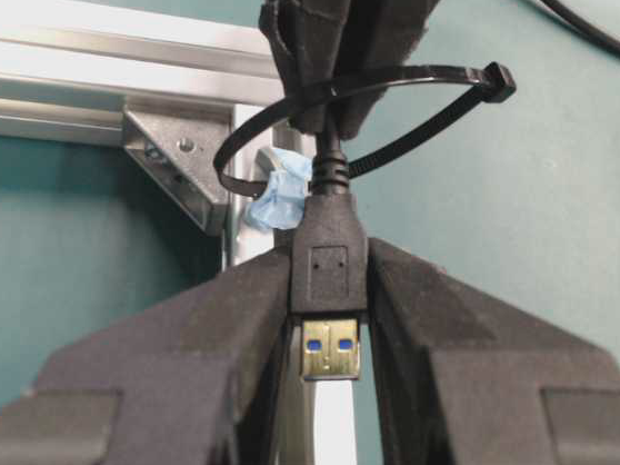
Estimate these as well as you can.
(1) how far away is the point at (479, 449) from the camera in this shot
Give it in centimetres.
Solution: 6.7 cm
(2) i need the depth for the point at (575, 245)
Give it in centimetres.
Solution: 24.8 cm
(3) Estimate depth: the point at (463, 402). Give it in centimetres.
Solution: 7.3 cm
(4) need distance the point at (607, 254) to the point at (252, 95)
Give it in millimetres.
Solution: 138 mm
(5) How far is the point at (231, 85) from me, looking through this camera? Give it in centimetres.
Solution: 20.5 cm
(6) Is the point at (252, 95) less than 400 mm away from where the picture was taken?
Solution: Yes
